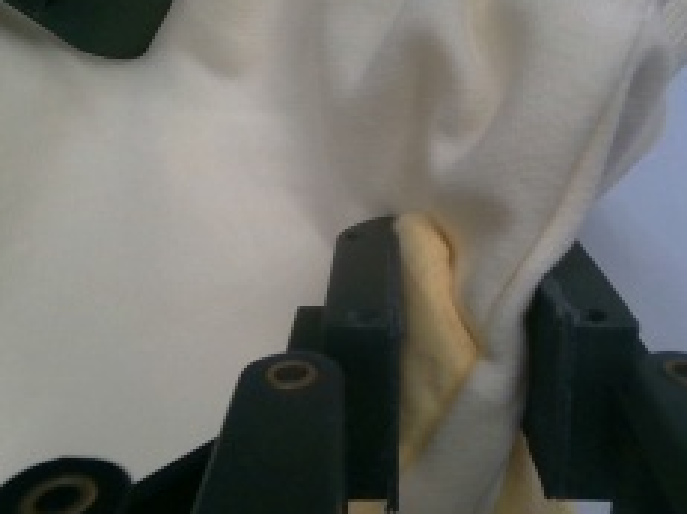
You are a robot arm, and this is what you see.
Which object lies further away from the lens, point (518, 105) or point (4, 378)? It's point (4, 378).
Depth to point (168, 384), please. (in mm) It's roughly 156mm from the lens.
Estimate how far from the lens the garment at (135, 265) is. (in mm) Its depth is about 168mm.
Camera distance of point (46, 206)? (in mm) Somewhere near 176mm.
